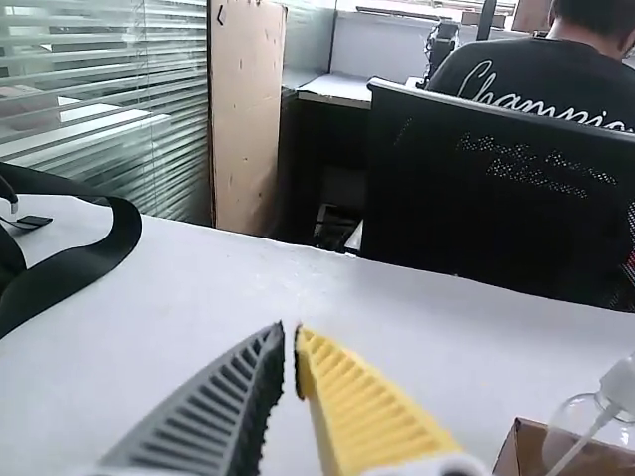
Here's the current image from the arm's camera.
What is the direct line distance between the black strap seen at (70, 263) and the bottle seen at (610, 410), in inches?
About 17.0 inches.
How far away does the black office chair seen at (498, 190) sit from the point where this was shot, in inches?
About 20.1 inches.
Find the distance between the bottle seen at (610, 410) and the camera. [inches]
About 8.1 inches.
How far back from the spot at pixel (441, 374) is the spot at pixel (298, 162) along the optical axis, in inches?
About 54.2 inches.
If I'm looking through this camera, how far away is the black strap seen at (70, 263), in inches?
About 16.8 inches.
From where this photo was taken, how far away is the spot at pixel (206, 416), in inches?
About 3.5 inches.
